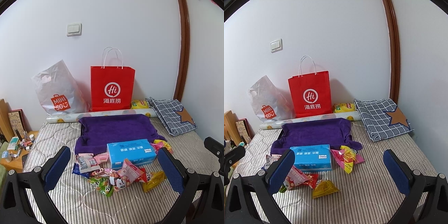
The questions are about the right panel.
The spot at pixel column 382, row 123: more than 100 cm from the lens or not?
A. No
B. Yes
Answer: A.
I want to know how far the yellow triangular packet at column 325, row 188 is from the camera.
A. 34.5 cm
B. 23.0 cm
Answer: B.
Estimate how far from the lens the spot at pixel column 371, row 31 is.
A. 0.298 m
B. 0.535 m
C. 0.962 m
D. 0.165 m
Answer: B.
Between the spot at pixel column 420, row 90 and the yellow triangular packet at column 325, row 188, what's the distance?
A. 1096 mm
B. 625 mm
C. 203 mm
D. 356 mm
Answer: B.
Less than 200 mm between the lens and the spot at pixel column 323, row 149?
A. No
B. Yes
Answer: A.
